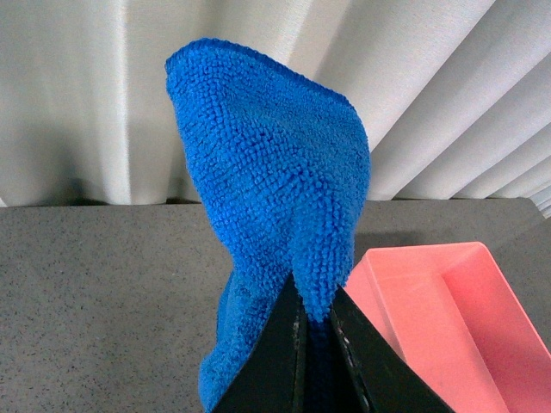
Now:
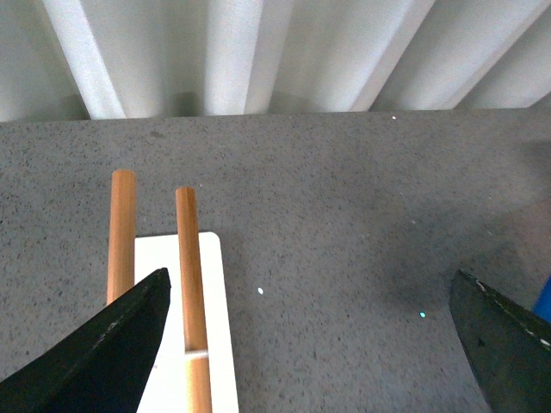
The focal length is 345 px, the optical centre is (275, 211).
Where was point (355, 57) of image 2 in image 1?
[112, 163]
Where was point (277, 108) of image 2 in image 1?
[56, 200]
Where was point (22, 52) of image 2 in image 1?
out of view
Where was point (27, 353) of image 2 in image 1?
out of view
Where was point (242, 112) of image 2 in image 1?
[2, 204]
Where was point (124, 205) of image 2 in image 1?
out of view
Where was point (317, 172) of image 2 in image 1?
[66, 269]
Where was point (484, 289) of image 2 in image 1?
on the gripper
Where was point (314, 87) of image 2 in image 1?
[95, 182]
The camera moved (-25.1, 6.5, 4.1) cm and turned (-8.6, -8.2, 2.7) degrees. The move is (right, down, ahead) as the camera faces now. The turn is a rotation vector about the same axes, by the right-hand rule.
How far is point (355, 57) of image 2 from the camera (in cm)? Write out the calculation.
Match in image 1: (112, 163)
Lens distortion: small
With the camera's turn undone = (112, 163) rotated by (8.6, 8.2, -2.7) degrees = (162, 119)
Parallax in x = 162 − 355 = -193 px
Pixels from centre = 162 − 275 = -113 px
Depth = (focal length × move right − pixels from centre × move ahead) ÷ parallax = (345 × (-25.1) − (-113) × 4.1) ÷ (-193) = (-8659.5 − (-463.3)) ÷ (-193) = -8196.2 ÷ (-193) = 42.5 cm
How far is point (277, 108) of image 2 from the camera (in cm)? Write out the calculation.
Match in image 1: (56, 200)
Lens distortion: small
With the camera's turn undone = (56, 200) rotated by (8.6, 8.2, -2.7) degrees = (116, 159)
Parallax in x = 116 − 277 = -161 px
Pixels from centre = 116 − 275 = -159 px
Depth = (focal length × move right − pixels from centre × move ahead) ÷ parallax = (345 × (-25.1) − (-159) × 4.1) ÷ (-161) = (-8659.5 − (-651.9)) ÷ (-161) = -8007.6 ÷ (-161) = 49.7 cm
